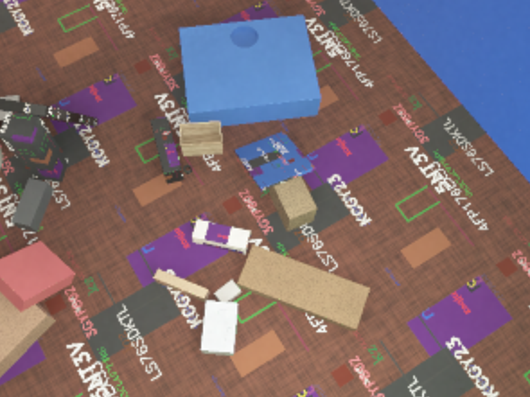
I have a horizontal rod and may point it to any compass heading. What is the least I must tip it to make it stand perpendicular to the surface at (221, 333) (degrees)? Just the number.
87
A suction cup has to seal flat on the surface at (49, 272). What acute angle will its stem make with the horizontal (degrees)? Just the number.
51
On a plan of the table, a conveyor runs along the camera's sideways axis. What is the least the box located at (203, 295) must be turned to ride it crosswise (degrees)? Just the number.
72
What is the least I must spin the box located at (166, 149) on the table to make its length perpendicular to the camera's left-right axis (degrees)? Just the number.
21
